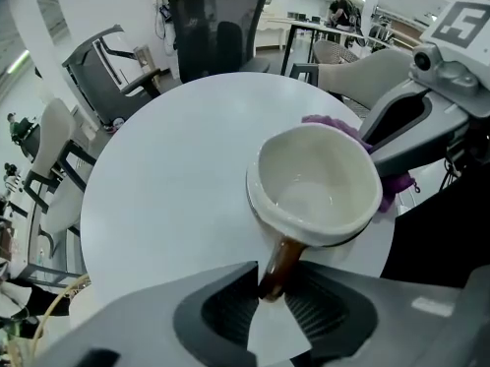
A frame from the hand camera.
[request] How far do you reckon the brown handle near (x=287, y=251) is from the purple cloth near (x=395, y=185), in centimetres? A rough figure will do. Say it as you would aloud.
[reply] fourteen centimetres
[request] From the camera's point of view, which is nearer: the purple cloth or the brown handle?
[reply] the brown handle
